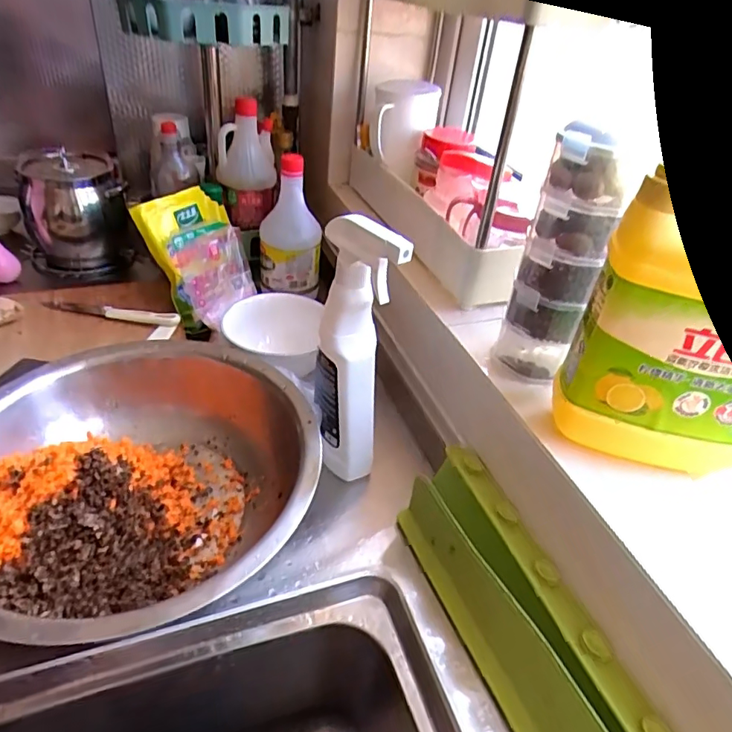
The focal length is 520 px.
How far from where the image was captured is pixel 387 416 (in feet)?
2.946

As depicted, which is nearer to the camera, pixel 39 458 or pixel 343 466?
pixel 39 458

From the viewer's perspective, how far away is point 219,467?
0.525 m

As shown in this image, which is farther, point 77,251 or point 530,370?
point 77,251

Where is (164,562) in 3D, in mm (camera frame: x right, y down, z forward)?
(-167, 162, 432)

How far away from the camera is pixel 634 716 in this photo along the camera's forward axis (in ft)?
1.114

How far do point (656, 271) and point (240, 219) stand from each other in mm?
603

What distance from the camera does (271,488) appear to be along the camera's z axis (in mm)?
498

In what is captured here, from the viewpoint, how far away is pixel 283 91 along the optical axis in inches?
36.31

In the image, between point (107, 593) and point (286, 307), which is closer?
point (107, 593)

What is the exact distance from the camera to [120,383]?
1.733 ft

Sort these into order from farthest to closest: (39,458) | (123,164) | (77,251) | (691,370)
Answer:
(123,164) > (77,251) > (39,458) > (691,370)

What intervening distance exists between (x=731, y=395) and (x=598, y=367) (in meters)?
0.085

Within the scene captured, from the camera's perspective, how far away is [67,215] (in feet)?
2.608

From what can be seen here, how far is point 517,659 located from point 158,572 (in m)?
0.295

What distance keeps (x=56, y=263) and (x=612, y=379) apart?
82.0 cm

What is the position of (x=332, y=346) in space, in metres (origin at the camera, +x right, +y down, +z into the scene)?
(-0.030, -0.018, 0.471)

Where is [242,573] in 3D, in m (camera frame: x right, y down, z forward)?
(-0.084, 0.141, 0.356)

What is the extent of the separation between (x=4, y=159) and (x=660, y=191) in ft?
3.711

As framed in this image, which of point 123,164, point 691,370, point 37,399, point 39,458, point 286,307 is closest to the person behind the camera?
point 691,370

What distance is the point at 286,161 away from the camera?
28.24 inches

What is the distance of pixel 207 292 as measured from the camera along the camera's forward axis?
0.708m

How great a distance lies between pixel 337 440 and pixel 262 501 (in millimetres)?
96
